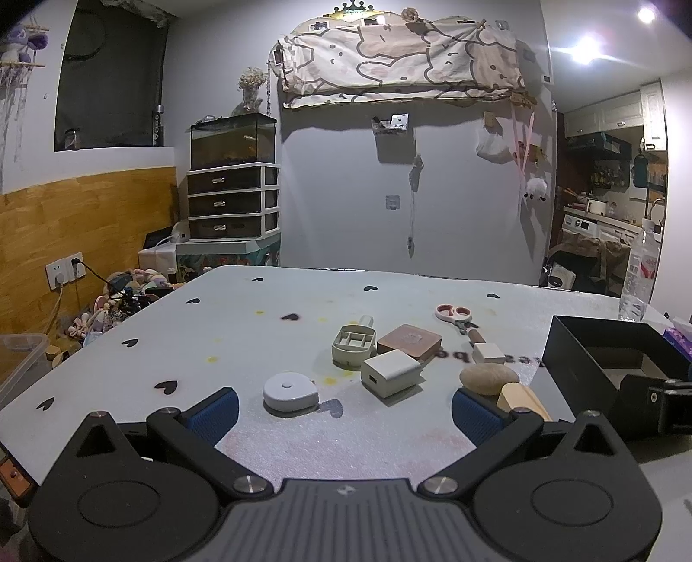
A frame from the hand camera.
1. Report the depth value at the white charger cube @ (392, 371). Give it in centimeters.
33.1 cm
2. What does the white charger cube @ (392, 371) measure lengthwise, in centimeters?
6.5 cm
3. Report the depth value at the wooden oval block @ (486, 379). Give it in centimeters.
31.8 cm
